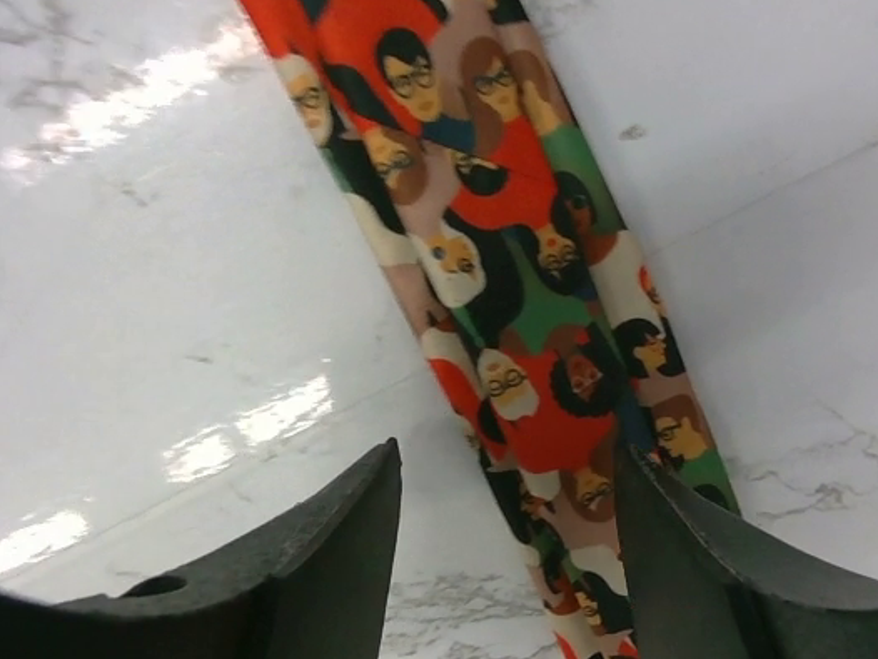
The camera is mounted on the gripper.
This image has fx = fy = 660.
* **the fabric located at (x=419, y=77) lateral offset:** Left: 1.6cm
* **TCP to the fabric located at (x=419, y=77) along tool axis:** 4.4cm
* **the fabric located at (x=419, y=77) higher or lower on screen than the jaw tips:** Higher
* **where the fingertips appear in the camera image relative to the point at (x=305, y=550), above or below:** Above
